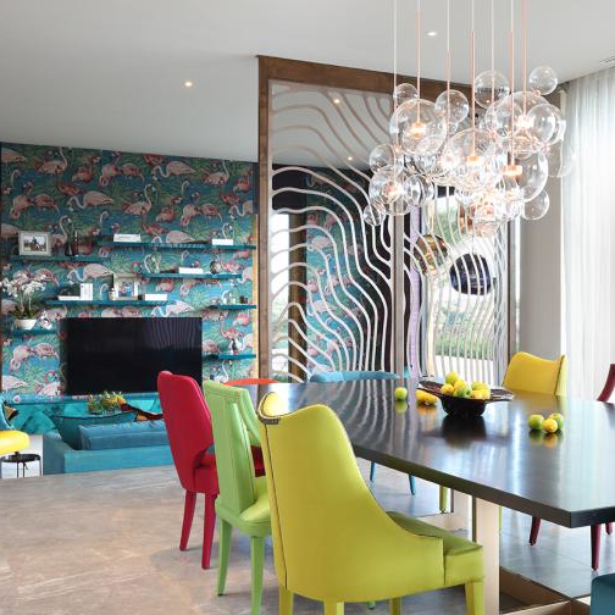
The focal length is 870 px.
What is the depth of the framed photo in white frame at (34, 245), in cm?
964.1
